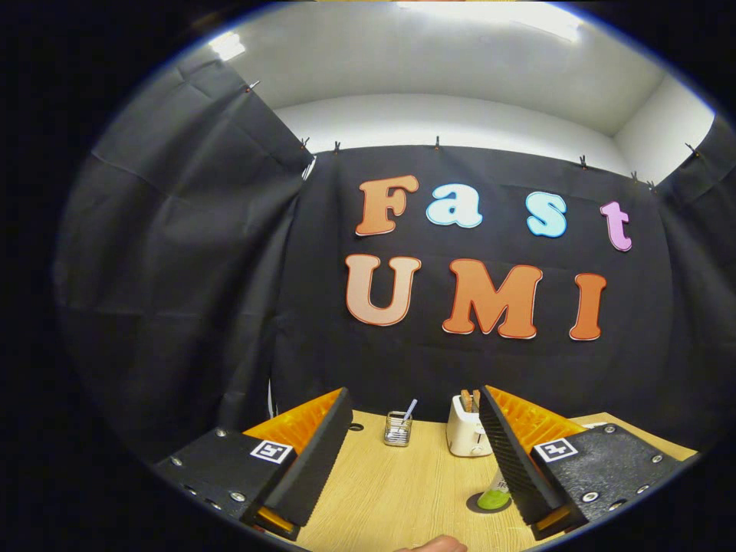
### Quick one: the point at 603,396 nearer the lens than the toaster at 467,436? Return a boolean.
false

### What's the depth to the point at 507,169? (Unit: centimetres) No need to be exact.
92

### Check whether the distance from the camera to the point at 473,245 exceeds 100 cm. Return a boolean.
false

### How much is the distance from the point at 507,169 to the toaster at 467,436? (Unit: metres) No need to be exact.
1.18

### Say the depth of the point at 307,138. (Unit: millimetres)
1309

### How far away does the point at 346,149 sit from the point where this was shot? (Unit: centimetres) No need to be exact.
130

